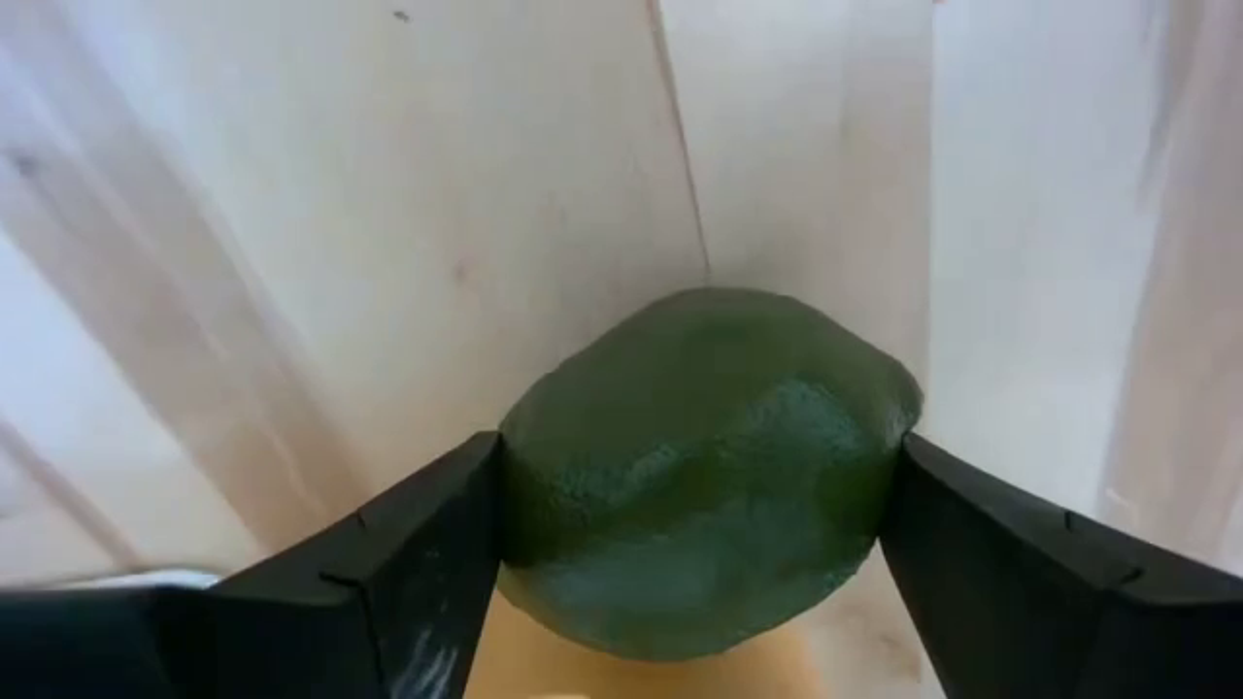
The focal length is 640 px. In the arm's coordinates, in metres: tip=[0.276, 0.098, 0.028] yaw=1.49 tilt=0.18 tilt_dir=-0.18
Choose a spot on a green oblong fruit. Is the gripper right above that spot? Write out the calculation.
Green oblong fruit: pixel (705, 437)
Where the gripper would land: (690, 460)
Gap right in the image ~ 0.001 m
Gap up in the image ~ 0.015 m
Image right, in the arm's axes = (cos(yaw), sin(yaw)) = (cos(1.49), sin(1.49)) = (0.081, 0.997)
Image up, in the arm's axes = (-sin(yaw), cos(yaw)) = (-0.997, 0.081)
Move = gap right * image right + gap up * image up = 0.001 * (0.081, 0.997) + 0.015 * (-0.997, 0.081) = (-0.015, 0.002) m
Goal = tip + move = (0.276, 0.098) + (-0.015, 0.002) = (0.261, 0.100) m
Length of the move = sqrt((-0.015)**2 + 0.002**2) = 0.015 m
Lined up (within 0.02 m)? 0.015 < 0.02, so yes
